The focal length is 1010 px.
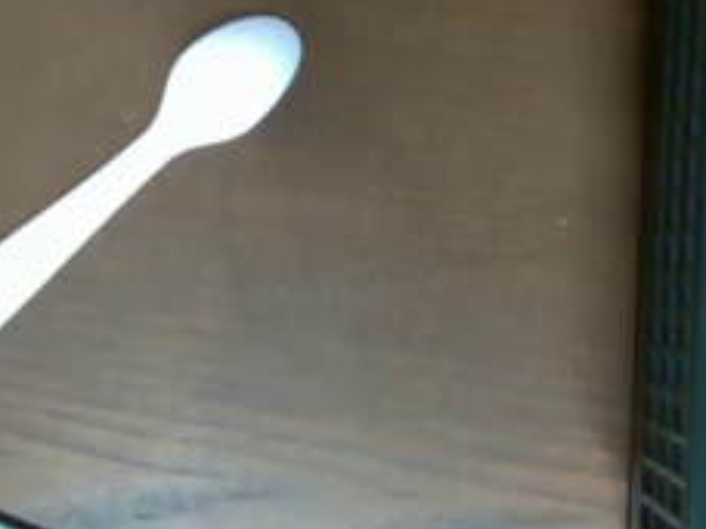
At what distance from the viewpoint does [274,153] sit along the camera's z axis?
0.34 meters

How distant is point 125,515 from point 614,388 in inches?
6.69

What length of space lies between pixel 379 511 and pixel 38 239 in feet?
0.47

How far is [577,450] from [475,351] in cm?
4.9

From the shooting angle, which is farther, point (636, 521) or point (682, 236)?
point (636, 521)

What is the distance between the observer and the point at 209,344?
33.6 cm

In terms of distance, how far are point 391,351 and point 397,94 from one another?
0.09 meters

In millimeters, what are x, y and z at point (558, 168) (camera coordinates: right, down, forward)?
(71, -33, 345)

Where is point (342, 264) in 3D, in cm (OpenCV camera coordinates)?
(-0.4, 0.0, 34.0)

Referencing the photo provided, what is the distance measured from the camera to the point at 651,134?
0.34 metres

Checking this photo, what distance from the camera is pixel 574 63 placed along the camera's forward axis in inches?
13.65

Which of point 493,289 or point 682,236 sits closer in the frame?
point 682,236

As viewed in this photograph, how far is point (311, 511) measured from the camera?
0.34 m

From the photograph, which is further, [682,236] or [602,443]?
[602,443]

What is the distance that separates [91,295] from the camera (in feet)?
1.09

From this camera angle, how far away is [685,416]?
0.27 meters

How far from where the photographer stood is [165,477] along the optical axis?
0.33 m

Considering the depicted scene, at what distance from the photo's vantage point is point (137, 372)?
334 mm

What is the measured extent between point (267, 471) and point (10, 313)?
0.327ft

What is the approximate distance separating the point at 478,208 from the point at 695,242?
0.08m

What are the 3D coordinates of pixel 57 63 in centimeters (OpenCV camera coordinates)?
(-9.9, -6.7, 33.5)
